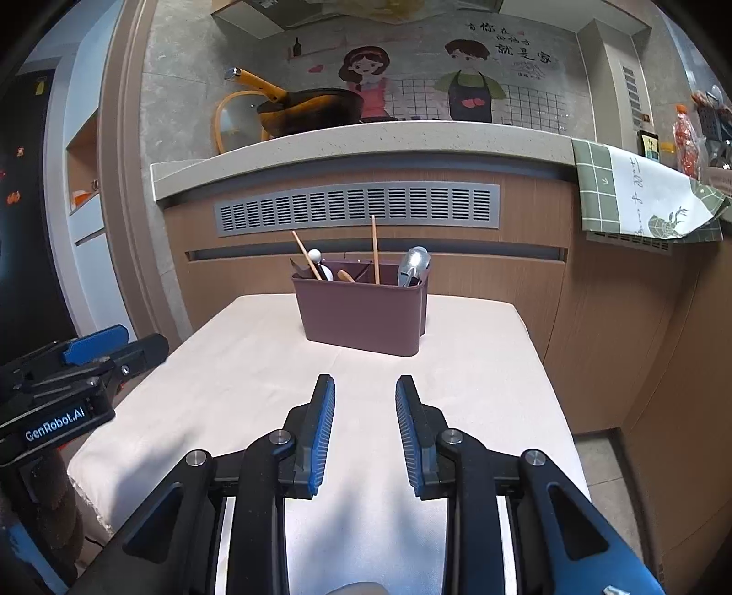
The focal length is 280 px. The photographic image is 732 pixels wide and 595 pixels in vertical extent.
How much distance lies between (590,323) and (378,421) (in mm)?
520

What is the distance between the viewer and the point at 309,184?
0.488m

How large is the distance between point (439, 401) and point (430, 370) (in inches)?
2.22

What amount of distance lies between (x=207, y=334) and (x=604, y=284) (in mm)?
799

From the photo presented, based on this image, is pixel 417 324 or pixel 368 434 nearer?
pixel 368 434

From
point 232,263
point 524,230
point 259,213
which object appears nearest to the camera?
point 524,230

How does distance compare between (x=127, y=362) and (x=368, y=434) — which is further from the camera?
(x=368, y=434)

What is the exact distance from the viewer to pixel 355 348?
1.316 feet

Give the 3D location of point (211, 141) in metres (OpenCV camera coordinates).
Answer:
(-0.495, -0.548, 0.696)

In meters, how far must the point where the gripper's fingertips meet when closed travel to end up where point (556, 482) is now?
0.093

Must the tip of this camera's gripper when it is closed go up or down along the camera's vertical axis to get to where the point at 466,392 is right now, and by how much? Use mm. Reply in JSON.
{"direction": "down", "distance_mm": 58}

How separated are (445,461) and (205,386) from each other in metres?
0.364

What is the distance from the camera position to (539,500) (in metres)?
0.048

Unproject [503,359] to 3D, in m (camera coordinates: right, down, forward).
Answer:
(0.190, 0.067, 0.347)

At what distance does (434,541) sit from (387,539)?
0.036 meters

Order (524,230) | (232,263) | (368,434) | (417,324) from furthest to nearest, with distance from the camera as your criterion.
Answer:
(232,263) > (524,230) > (417,324) > (368,434)

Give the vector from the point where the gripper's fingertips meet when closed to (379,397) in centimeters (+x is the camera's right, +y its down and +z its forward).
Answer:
(1.6, 6.3, 18.1)

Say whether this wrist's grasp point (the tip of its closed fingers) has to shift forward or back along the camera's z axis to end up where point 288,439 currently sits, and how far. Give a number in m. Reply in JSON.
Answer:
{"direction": "back", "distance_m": 0.052}

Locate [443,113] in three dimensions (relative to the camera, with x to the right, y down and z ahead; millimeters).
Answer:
(285, -707, 802)

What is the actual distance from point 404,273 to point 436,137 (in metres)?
0.237

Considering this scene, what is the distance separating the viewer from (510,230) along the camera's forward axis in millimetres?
443

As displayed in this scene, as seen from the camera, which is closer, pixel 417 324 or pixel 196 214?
pixel 417 324

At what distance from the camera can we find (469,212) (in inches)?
17.61

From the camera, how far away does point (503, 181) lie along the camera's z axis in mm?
408

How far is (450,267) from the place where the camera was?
502mm

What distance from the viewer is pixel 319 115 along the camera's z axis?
0.585 meters

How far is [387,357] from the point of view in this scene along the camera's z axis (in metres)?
0.380
